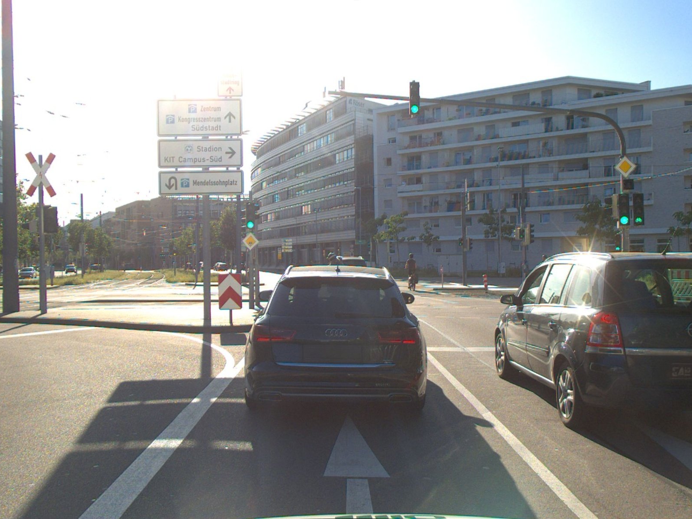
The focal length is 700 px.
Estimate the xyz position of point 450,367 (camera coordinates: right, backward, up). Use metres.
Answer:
(1.51, -10.10, -1.50)

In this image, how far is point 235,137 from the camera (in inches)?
662

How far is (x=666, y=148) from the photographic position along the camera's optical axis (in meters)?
74.9

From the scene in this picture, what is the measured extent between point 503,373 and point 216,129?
383 inches

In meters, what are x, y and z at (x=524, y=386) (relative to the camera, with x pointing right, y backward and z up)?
(2.22, -8.67, -1.50)

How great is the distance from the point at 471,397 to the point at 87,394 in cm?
447

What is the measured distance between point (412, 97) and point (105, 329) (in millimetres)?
9461

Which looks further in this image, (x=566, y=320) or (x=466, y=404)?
(x=466, y=404)

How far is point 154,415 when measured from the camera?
692cm

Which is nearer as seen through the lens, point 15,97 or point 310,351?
point 310,351

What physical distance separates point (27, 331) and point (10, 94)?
342 inches

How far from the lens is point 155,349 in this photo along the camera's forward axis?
12077 mm

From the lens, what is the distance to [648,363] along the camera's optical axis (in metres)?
5.72

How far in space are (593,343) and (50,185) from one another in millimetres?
18141

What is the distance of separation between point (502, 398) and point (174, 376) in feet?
14.1

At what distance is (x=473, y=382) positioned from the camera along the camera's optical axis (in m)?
8.85

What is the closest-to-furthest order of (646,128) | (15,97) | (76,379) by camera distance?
(76,379) → (15,97) → (646,128)

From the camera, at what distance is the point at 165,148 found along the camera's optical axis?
16.4 meters

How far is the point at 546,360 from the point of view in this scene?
7.40m

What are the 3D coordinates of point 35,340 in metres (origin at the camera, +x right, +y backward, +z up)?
(-6.29, -14.23, -1.55)

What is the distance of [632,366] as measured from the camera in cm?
576

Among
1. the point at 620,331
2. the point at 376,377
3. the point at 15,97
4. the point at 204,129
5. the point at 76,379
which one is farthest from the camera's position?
the point at 15,97
